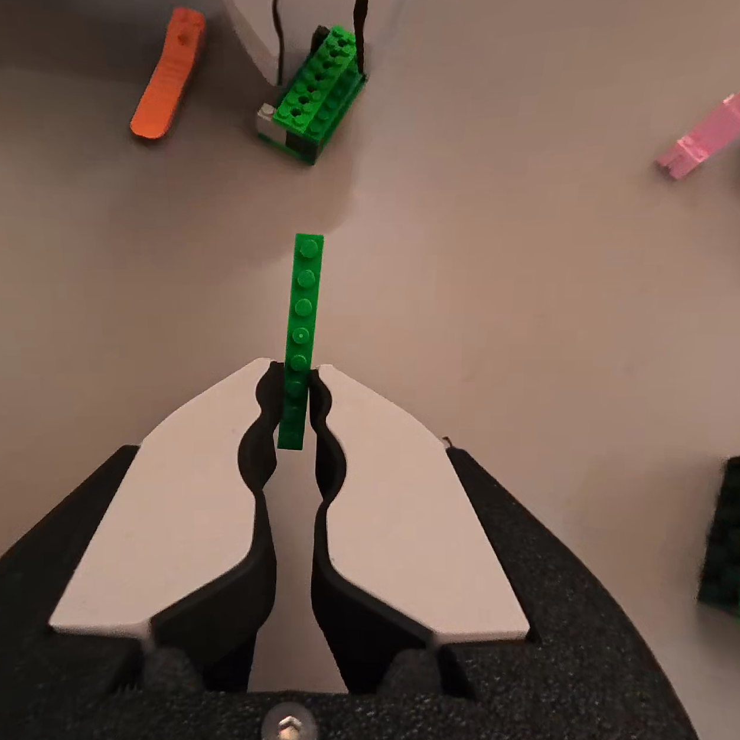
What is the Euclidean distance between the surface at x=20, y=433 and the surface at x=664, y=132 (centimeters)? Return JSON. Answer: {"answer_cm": 35.4}
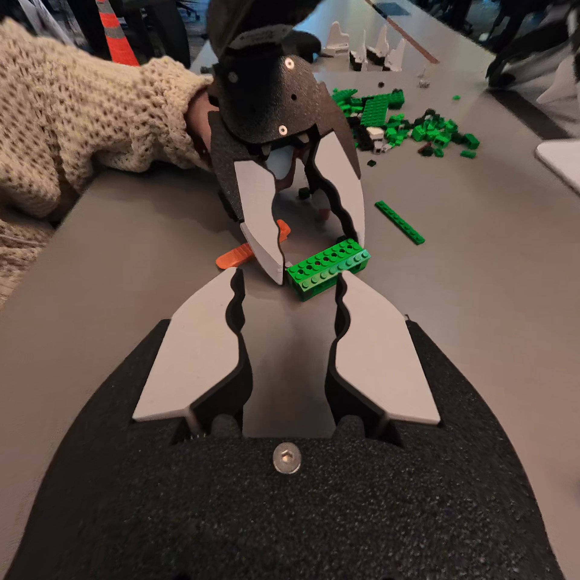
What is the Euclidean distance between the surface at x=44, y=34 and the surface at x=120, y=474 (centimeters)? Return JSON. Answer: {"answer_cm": 402.4}
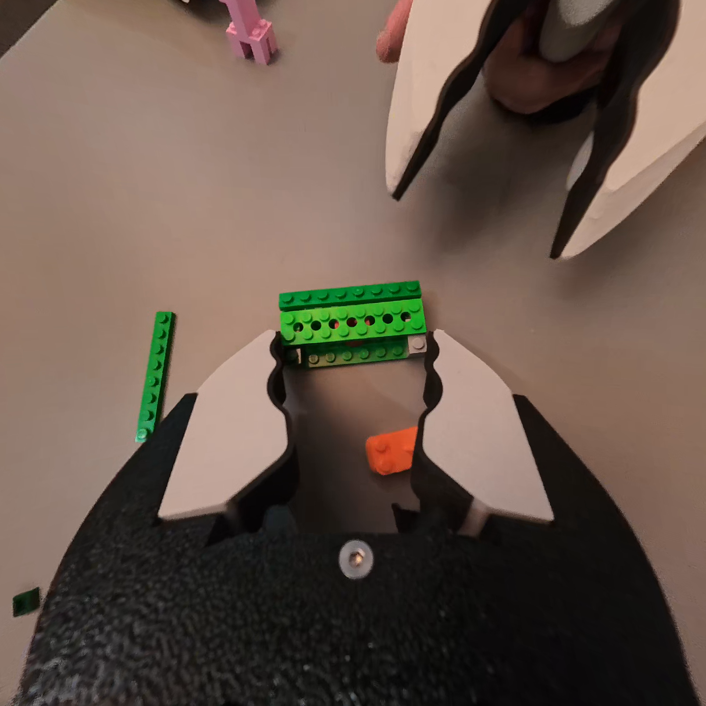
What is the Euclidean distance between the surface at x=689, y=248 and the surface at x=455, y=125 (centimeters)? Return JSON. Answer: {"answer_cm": 13.9}
